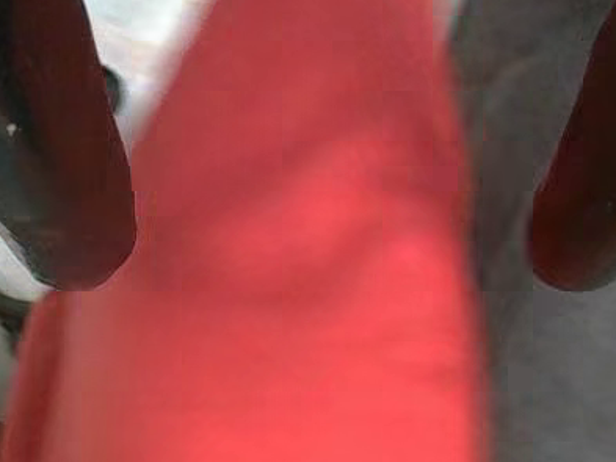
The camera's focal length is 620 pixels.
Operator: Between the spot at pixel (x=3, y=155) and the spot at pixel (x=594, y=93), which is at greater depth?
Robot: the spot at pixel (x=594, y=93)
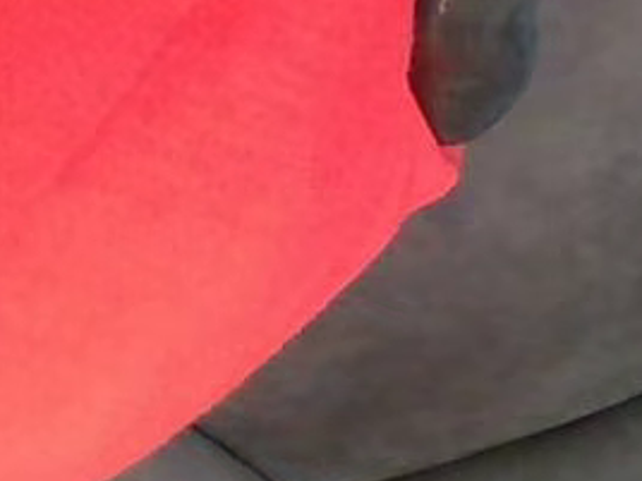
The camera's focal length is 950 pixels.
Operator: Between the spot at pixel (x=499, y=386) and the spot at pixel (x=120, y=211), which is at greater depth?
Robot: the spot at pixel (x=499, y=386)
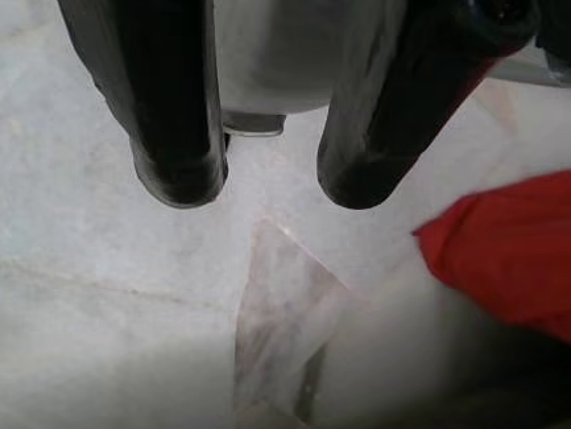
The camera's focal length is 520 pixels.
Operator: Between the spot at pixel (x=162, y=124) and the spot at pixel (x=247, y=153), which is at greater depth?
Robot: the spot at pixel (x=247, y=153)
